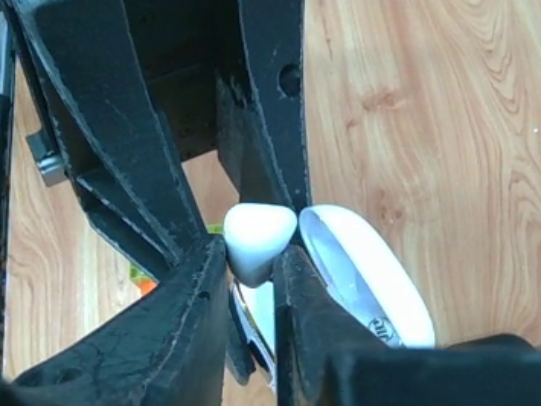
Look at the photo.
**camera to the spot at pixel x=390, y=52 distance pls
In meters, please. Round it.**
0.52 meters

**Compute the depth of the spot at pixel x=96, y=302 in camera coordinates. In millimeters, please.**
453 millimeters

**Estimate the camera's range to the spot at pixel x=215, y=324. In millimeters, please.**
118 millimeters

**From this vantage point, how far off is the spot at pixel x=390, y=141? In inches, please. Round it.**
19 inches

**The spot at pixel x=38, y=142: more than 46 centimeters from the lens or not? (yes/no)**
no

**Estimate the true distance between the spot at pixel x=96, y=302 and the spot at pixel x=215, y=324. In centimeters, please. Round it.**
36 centimeters

